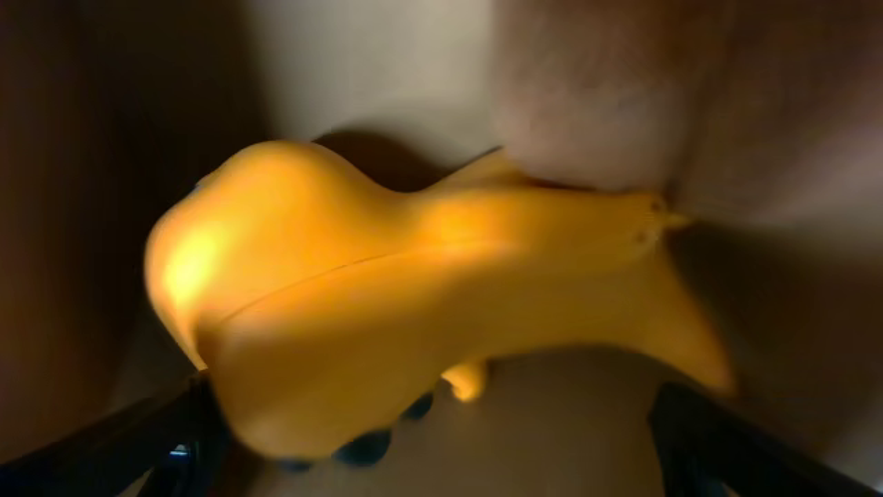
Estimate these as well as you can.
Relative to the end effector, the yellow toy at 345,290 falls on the left.
